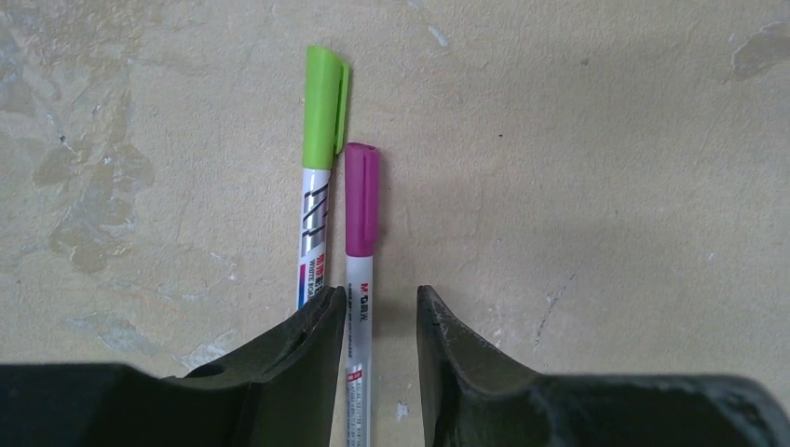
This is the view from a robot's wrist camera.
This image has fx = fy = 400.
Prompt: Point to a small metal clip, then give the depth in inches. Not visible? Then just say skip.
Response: skip

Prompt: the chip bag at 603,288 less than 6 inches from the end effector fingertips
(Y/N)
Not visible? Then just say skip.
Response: skip

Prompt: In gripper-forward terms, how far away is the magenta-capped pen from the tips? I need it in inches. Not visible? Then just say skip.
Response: 0.8 inches

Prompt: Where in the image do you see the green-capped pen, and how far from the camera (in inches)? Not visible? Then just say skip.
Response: 323,112, 5.5 inches

